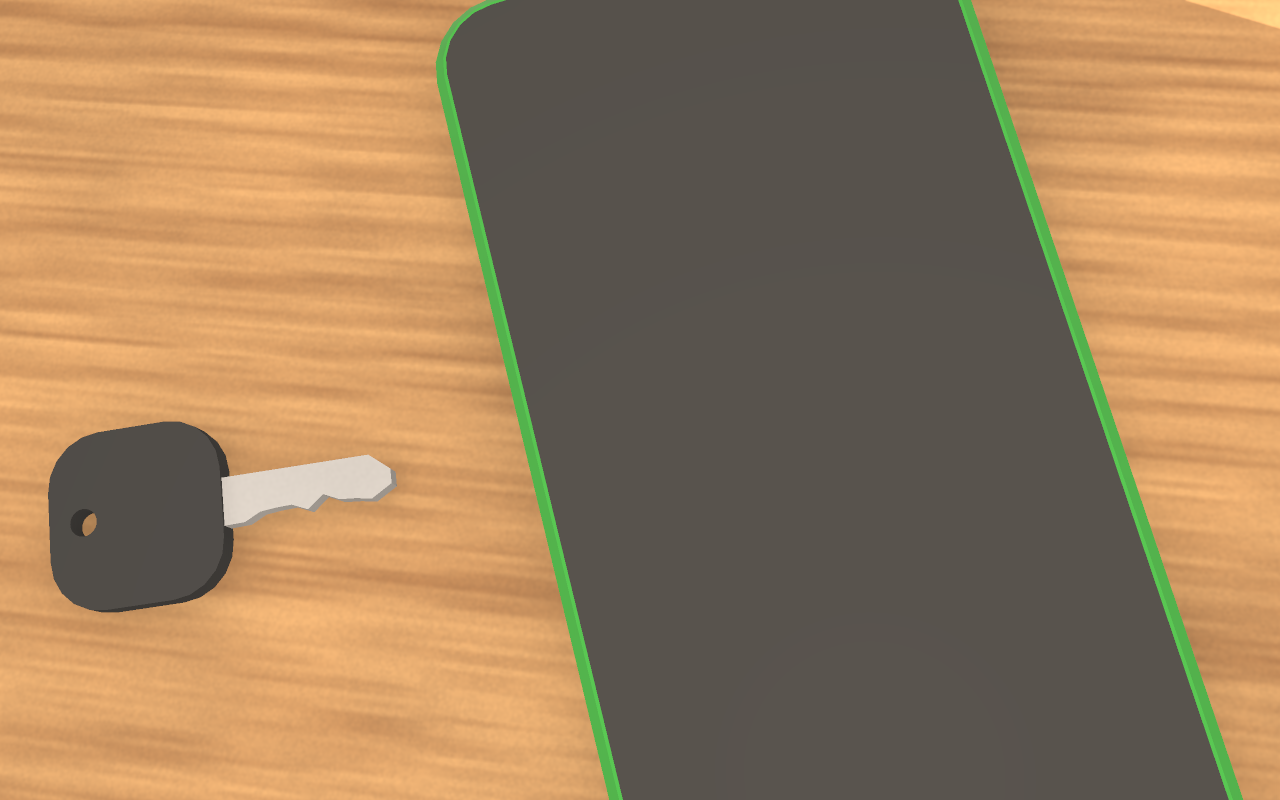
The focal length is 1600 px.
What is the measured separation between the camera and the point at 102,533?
0.23m

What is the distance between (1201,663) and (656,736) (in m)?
0.07

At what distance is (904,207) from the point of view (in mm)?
217

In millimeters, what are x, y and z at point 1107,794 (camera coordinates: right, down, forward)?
(57, 49, 197)

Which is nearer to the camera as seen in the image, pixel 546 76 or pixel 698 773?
pixel 698 773

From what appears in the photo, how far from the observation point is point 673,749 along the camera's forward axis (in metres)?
0.20

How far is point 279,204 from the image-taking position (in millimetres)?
240

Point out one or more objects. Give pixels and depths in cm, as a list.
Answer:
- key (172, 511): 22.7 cm

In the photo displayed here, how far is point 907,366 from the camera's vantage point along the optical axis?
21.2 cm

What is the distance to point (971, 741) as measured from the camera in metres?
0.20

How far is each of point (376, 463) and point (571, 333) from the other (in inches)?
1.32

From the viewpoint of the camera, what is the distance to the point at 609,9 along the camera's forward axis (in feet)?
0.76

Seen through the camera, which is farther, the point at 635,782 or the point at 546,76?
the point at 546,76

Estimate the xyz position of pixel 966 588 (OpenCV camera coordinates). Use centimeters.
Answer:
(4.2, 2.4, 20.5)

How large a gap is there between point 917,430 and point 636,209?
0.05m

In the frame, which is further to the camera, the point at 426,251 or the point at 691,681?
the point at 426,251

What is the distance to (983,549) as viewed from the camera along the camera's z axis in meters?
0.21

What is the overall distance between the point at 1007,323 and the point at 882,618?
0.139 ft
